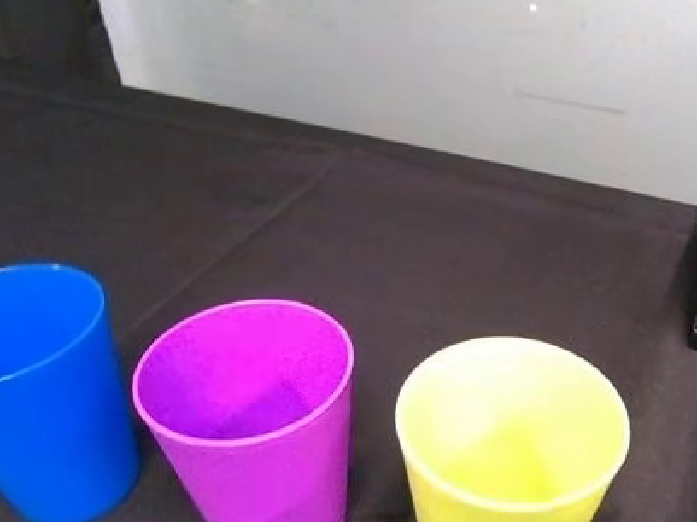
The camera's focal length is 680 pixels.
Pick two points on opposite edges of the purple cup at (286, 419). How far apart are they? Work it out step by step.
Real size: about 5.8 cm
Edges: (182, 484), (350, 381)
Apparent size = sqrt((350 - 182)^2 + (484 - 381)^2) = 197 px
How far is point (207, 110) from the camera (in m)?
0.56
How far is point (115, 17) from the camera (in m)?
0.92
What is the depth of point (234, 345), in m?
0.23
